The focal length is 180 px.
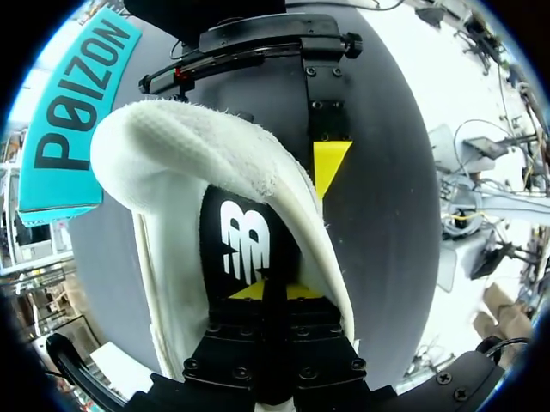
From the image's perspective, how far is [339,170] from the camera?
0.126 m

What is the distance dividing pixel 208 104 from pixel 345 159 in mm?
130

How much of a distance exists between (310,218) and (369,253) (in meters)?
0.090

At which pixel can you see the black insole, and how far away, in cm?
[246,244], 10.2 cm

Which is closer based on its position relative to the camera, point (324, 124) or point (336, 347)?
point (336, 347)

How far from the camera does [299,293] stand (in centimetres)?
9.1

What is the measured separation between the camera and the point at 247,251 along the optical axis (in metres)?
0.103

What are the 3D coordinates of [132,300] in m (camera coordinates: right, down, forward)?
(-0.208, 0.131, 0.177)

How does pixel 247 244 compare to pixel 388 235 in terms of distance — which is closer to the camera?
pixel 247 244

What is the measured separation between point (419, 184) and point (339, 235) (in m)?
0.085

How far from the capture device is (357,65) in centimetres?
11.5

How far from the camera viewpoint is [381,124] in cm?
11.7

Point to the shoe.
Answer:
(190,146)

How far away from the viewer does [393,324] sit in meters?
0.124

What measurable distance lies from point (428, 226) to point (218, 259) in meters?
0.168

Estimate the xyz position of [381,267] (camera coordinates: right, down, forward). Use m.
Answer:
(0.085, 0.046, 0.125)

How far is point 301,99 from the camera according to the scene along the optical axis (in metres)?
0.126

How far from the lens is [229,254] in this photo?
0.103 m

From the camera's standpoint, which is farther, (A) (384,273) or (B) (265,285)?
(A) (384,273)
